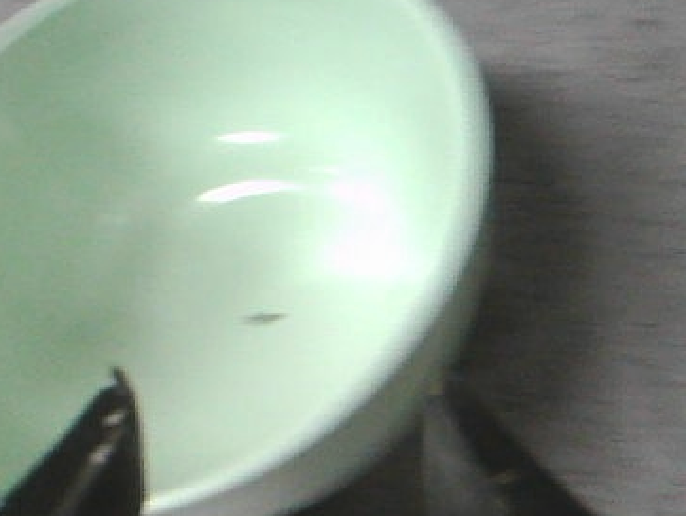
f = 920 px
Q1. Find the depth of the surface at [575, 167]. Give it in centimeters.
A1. Approx. 33.5 cm

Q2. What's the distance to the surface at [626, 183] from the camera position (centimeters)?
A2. Approx. 32.5 cm

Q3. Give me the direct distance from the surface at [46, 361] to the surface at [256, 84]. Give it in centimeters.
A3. Approx. 12.3 cm

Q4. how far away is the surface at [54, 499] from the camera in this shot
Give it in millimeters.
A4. Approx. 87 mm

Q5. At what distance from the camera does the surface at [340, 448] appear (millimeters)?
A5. Approx. 215 mm

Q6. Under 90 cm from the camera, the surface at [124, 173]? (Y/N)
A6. Y

